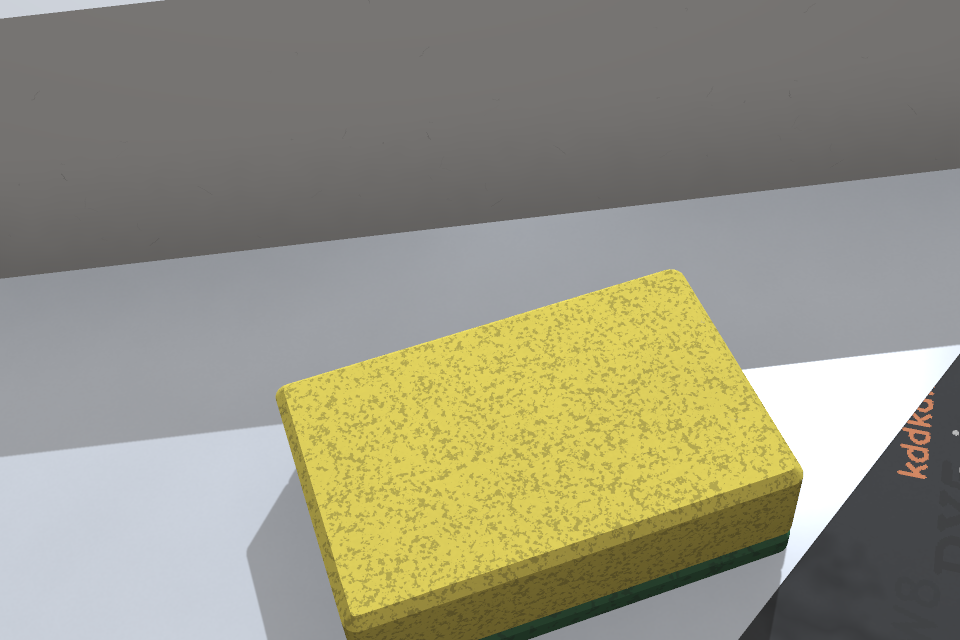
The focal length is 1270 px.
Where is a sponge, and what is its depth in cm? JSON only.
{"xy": [539, 468], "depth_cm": 23.6}
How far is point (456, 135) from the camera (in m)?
0.295
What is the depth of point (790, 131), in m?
0.304
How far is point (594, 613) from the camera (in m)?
0.244
